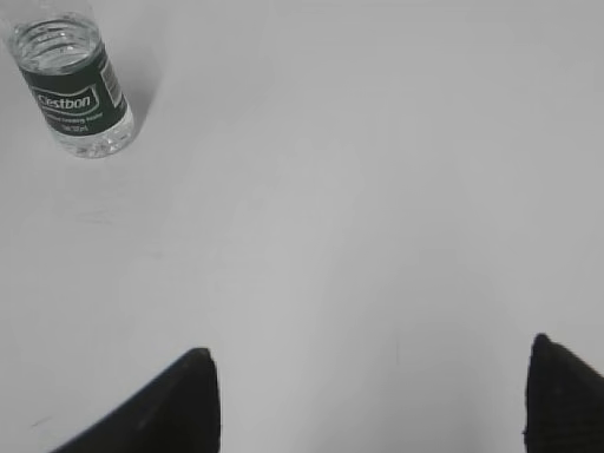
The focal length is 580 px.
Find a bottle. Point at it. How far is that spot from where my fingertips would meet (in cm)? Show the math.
Where the fingertips would meet: at (374, 383), depth ≈ 12.1 cm
Bottle: at (73, 84), depth ≈ 38.0 cm
Ahead = object depth − fingertip depth = 38.0 − 12.1 = 25.9 cm
Right of the fingertips ≈ -19.8 cm
Down from the fingertips ≈ -14.1 cm
Total distance = √(ahead² + right² + down²) = √(25.9² + (-19.8)² + (-14.1)²) = 35.5 cm
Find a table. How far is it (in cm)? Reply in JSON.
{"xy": [388, 212], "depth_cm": 42.9}
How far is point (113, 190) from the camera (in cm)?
42.0
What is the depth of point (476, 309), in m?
0.388
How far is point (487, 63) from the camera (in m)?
0.542
